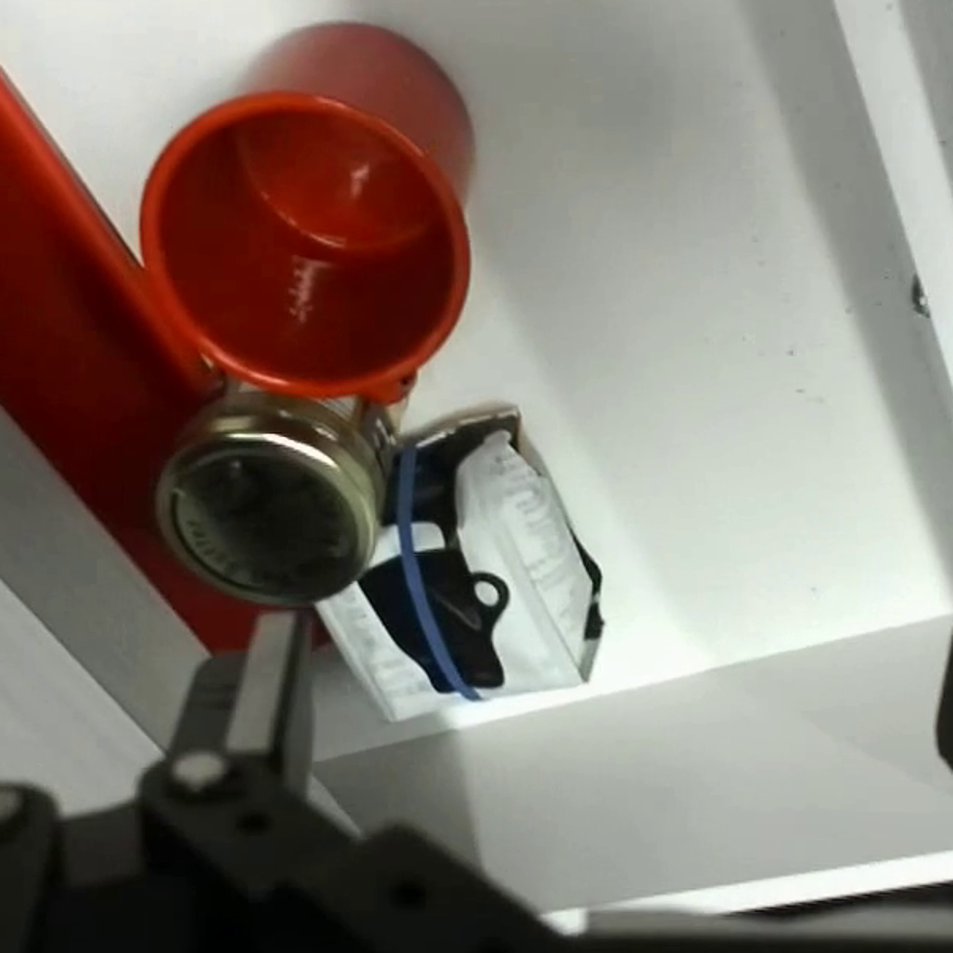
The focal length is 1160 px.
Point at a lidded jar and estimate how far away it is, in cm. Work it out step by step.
Location: (268, 507)
Endpoints: (158, 478), (382, 517)
Span in pixels = sqrt((382 - 158)^2 + (517 - 478)^2) = 227 px
Physical span: about 7.2 cm
Distance = focal length * physical span / span in pixels = 1160 * 7.2 / 227 = 36.8 cm
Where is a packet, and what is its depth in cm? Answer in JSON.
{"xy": [535, 569], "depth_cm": 41.6}
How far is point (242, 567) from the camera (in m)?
0.388
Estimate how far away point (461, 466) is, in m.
0.420
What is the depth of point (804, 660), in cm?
48.3
